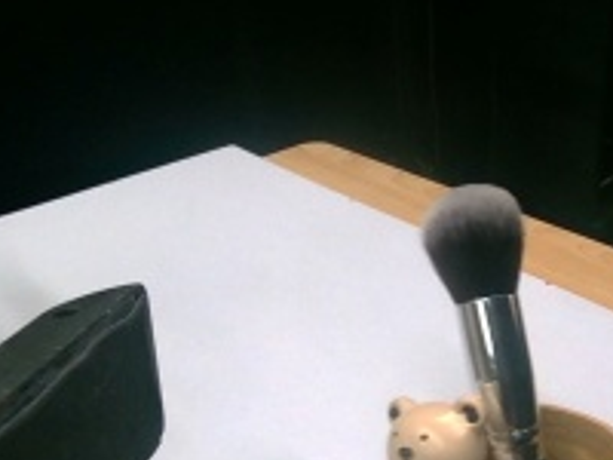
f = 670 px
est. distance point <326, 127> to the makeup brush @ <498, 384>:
135 centimeters
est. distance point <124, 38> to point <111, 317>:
115 centimeters
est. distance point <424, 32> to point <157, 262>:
116 centimeters
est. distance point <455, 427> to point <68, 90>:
106 centimeters
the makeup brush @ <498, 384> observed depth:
19 centimeters
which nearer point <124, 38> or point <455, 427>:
point <455, 427>
